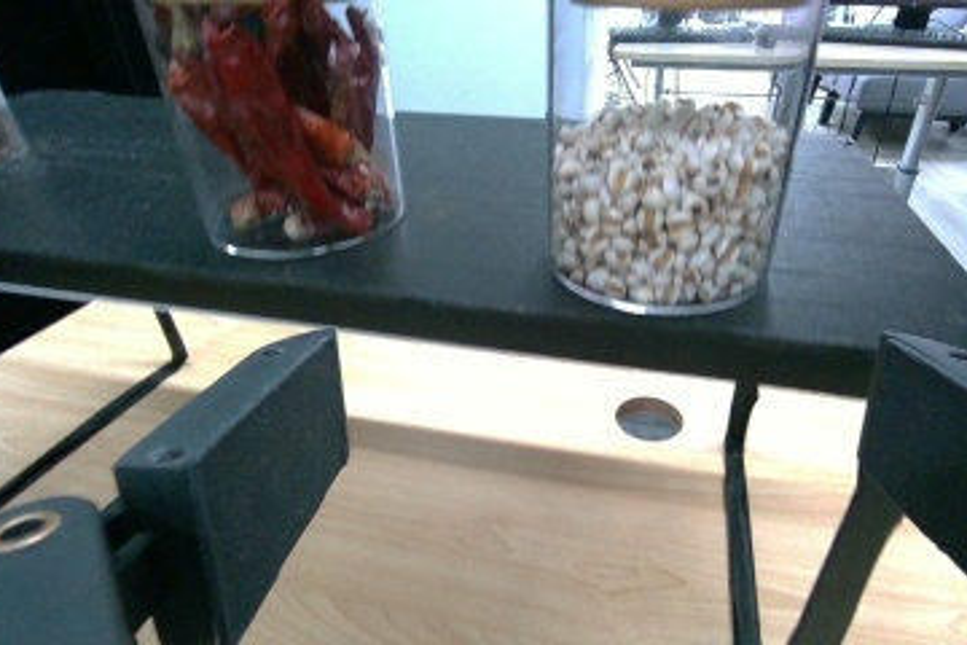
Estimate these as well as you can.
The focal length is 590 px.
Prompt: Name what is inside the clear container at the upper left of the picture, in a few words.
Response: dried red chili peppers

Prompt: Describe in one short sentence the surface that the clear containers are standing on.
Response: They are standing on a dark raised shelf.

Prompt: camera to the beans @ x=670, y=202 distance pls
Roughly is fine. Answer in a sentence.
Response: In camera coordinates, the beans @ x=670, y=202 has a depth of 13 centimeters.

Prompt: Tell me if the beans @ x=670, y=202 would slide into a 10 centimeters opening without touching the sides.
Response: Yep.

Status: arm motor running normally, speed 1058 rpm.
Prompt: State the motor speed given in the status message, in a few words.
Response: 1058 rpm

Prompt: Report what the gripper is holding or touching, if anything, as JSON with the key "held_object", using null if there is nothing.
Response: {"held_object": null}

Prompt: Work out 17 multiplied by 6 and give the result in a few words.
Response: 102

